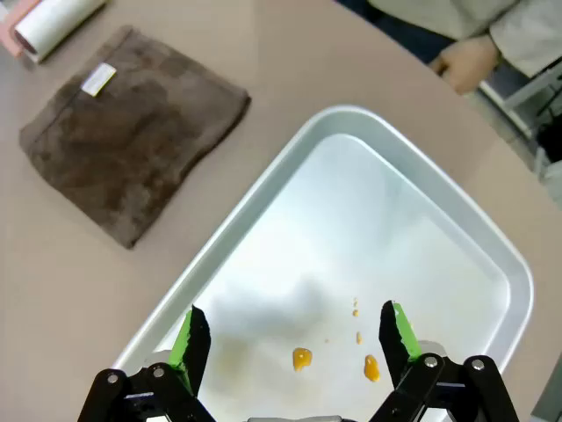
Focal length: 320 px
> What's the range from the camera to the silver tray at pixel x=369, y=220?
266 mm
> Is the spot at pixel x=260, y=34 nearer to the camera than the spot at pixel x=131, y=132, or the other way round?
the spot at pixel x=131, y=132
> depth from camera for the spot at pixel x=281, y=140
270 mm
